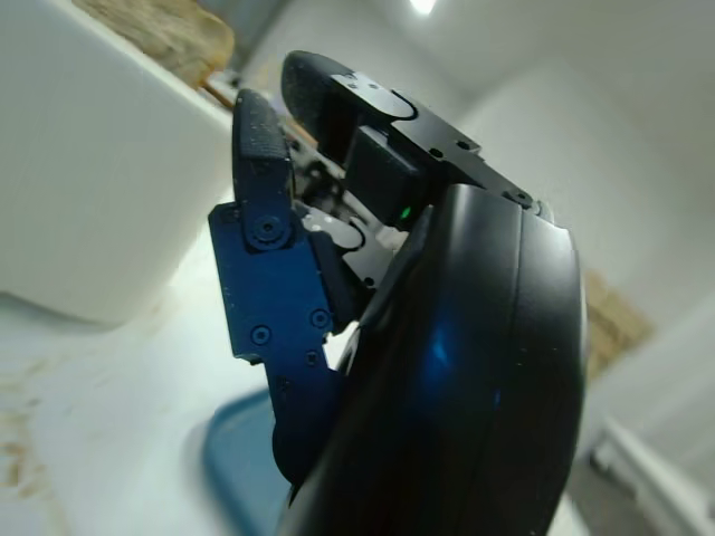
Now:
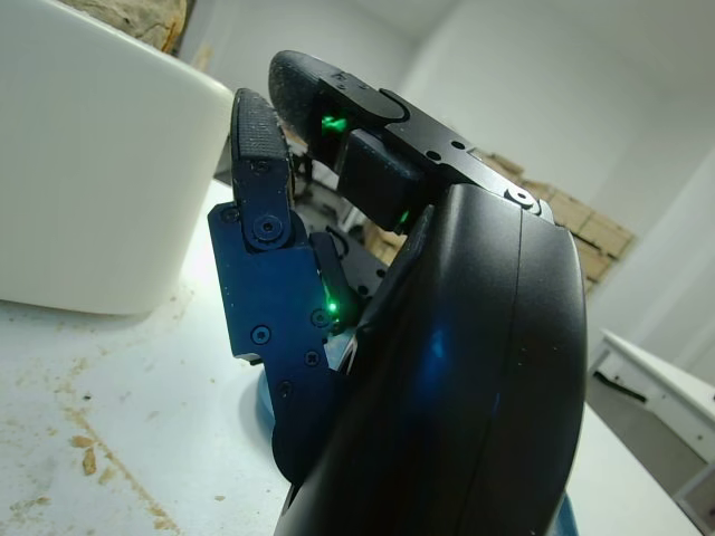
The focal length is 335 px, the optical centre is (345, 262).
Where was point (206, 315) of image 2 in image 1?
[183, 333]
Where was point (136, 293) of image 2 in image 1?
[116, 302]
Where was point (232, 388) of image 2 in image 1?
[183, 421]
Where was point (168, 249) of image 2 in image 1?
[155, 265]
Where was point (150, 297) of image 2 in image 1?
[128, 308]
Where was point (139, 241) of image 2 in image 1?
[127, 254]
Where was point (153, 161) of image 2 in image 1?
[156, 183]
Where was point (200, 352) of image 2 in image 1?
[164, 372]
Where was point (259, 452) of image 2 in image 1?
[192, 496]
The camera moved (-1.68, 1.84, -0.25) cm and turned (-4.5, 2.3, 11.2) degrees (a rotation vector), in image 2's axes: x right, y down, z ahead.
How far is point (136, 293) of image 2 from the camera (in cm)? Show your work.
Same point in image 1: (116, 302)
Lens distortion: small
Without the rotation = (116, 302) rotated by (4.5, -2.3, -11.2) degrees = (109, 322)
Shift in y = 322 - 293 = 29 px
Pixels from centre = 322 - 262 = 60 px
Depth = (focal length * move down - pixels from centre * move ahead) / shift = (335 * 1.84 - 60 * (-0.25)) / 29 = (616.4 - (-15)) / 29 = 631.4 / 29 = 21.8 cm
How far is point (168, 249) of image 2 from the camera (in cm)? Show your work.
Same point in image 1: (155, 265)
Lens distortion: small
Without the rotation = (155, 265) rotated by (4.5, -2.3, -11.2) degrees = (139, 278)
Shift in x = 139 - 168 = -29 px
Pixels from centre = 139 - 345 = -206 px
Depth = (focal length * move right - pixels from centre * move ahead) / shift = (335 * (-1.68) - (-206) * (-0.25)) / (-29) = (-562.8 - 51.5) / (-29) = -614.3 / (-29) = 21.2 cm
